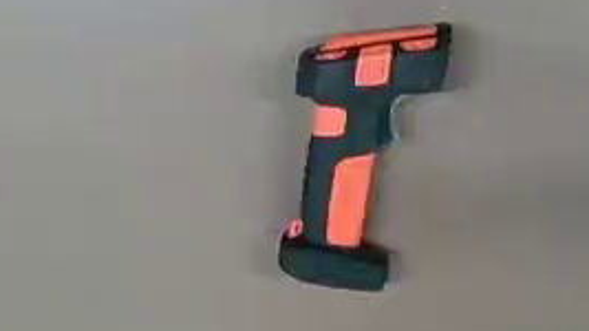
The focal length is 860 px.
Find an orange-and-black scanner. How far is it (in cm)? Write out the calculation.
Position in the image: (362, 73)
Endpoints: (345, 288), (377, 32)
Size in the image = sqrt((377 - 345)^2 + (288 - 32)^2) = 258 px
Physical size: about 18.4 cm
Depth = focal length * physical size / size in the image = 860 * 18.4 / 258 = 61.3 cm
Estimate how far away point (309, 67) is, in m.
0.587
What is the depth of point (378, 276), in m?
0.612
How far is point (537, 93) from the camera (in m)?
0.611
